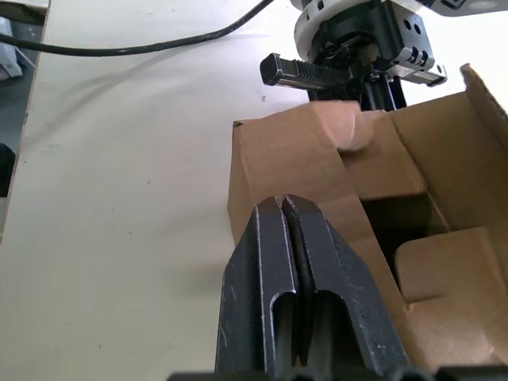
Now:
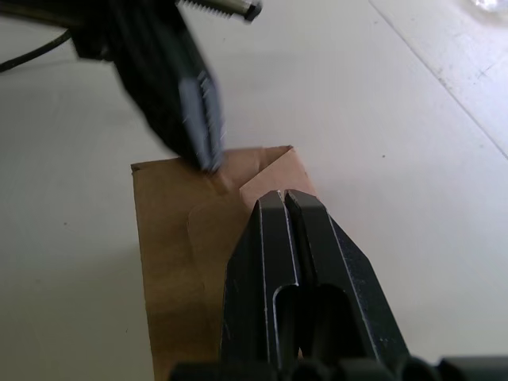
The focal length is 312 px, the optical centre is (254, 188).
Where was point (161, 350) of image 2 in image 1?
on the gripper
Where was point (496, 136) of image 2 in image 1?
out of view
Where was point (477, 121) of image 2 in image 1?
out of view
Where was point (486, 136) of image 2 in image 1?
out of view
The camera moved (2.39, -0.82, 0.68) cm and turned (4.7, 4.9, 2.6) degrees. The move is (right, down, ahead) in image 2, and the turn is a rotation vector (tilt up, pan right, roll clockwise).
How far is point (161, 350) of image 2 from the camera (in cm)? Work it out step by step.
Match in image 1: it moves with the camera, so can't triangulate
Estimated depth ≈ 8.7 cm
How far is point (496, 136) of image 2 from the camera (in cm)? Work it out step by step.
Match in image 1: out of view, so can't triangulate
Estimated depth ≈ 26.3 cm
